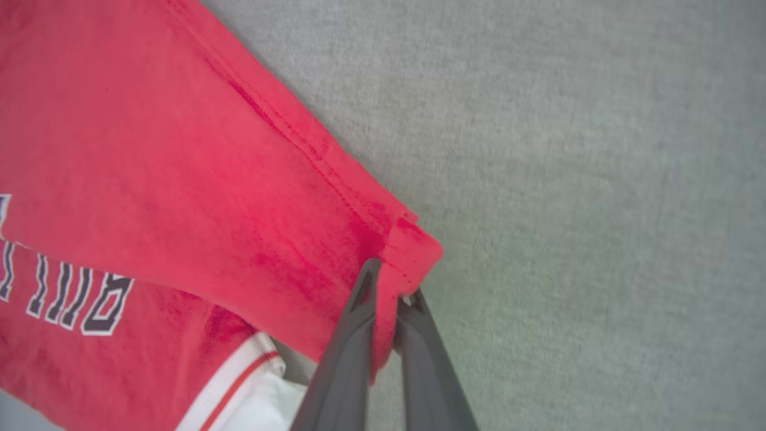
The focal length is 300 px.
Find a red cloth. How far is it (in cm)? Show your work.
Location: (187, 187)
Opposite edges: (160, 284), (249, 54)
Apparent size = sqrt((249 - 160)^2 + (284 - 54)^2) = 247 px
True size: about 11.8 cm
Distance = focal length * true size / apparent size = 300 * 11.8 / 247 = 14.3 cm
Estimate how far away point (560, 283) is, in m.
0.125
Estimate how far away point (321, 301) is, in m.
0.129
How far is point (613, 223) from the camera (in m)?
0.123
